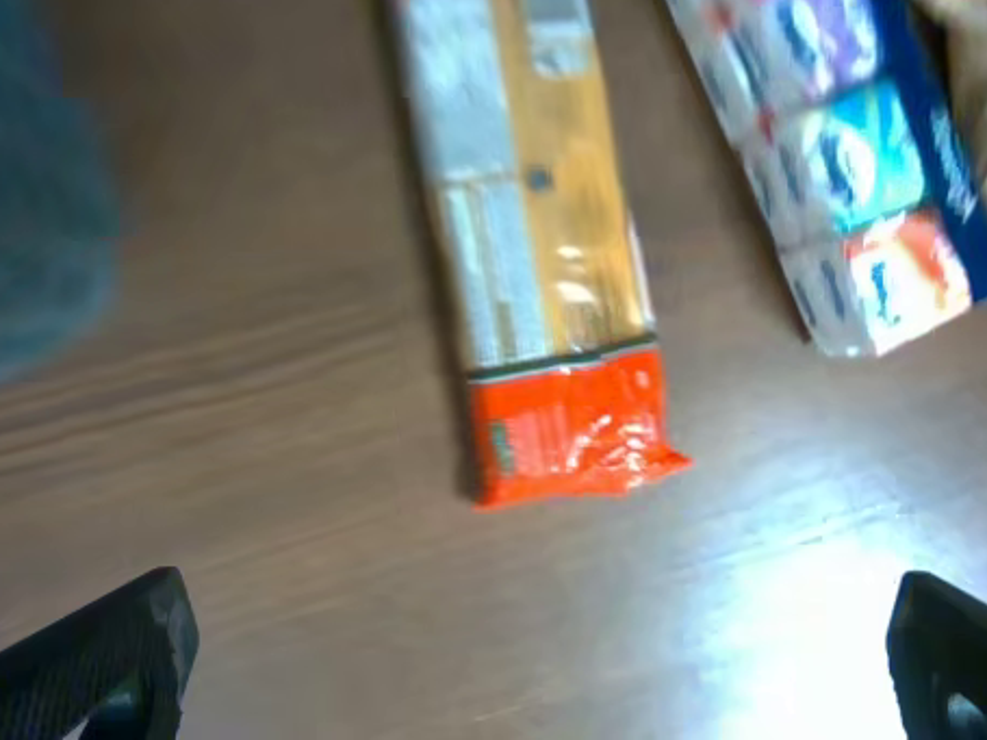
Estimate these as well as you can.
What left/right and up/down correction puts the barcode at x=552, y=22 dead ahead of the jaws? Right 0.2 cm; up 7.3 cm.
How far do I need to slide sideways to line up with the orange snack pack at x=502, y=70? Left 1.9 cm.
in gripper-cam coordinates, is the orange snack pack an up move or a down move? Up.
How far forward until the jaws are level with the orange snack pack? 24.4 cm.
what's the forward distance to the barcode at x=552, y=22 from the fingertips along the gripper's axis 25.6 cm.
